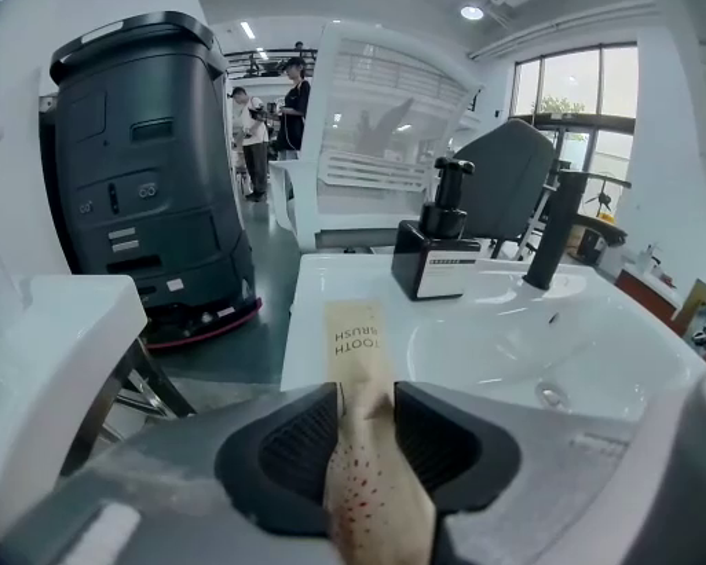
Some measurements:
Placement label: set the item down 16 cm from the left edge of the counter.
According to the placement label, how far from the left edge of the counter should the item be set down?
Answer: The label states that the item should be set down 16 cm from the left edge.
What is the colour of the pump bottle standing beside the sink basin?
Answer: The pump bottle is black.
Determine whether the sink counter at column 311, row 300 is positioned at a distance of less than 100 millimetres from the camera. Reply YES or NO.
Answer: NO
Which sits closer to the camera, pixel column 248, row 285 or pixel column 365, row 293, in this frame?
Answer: pixel column 365, row 293
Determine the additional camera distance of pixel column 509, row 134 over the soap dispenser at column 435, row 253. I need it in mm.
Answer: approx. 259 millimetres
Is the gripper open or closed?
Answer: The gripper is closed around a paper packet.
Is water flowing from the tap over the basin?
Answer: No, no water is flowing from the tap.
